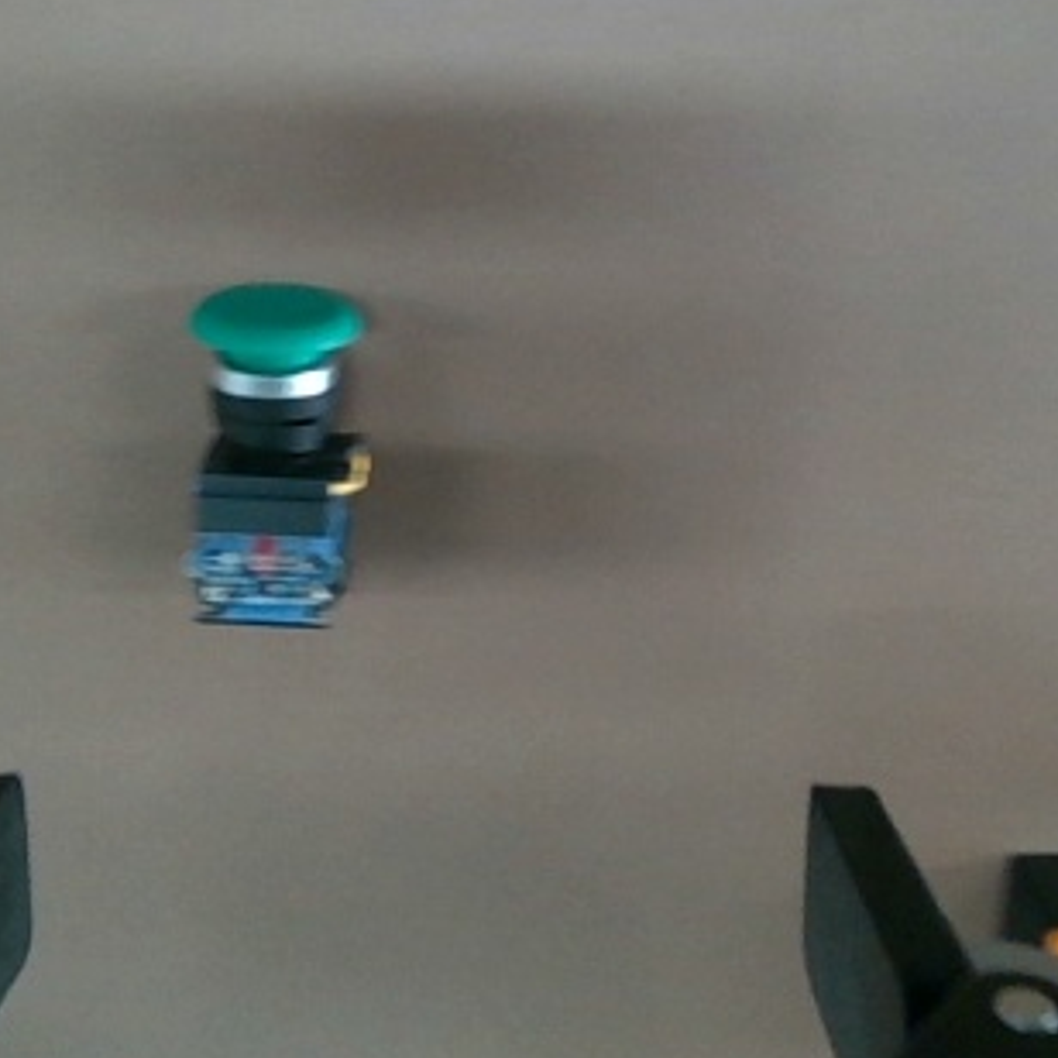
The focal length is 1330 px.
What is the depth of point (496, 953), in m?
0.381
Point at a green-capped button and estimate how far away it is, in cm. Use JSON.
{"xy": [259, 328], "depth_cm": 30.2}
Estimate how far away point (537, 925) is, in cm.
37.9
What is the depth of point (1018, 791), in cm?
37.1
